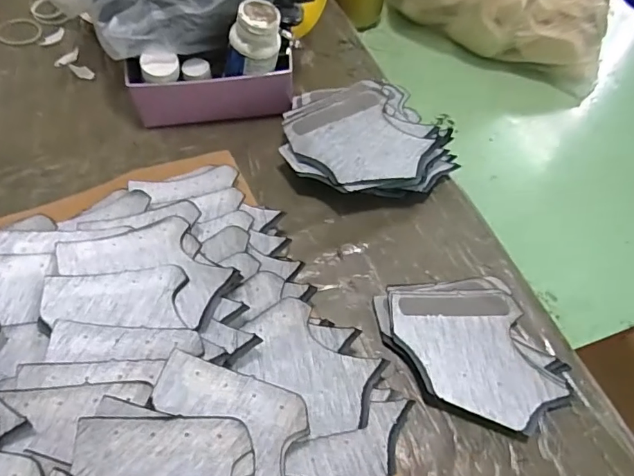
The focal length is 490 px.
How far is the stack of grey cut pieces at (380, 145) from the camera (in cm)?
49.0
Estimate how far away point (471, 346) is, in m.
0.386
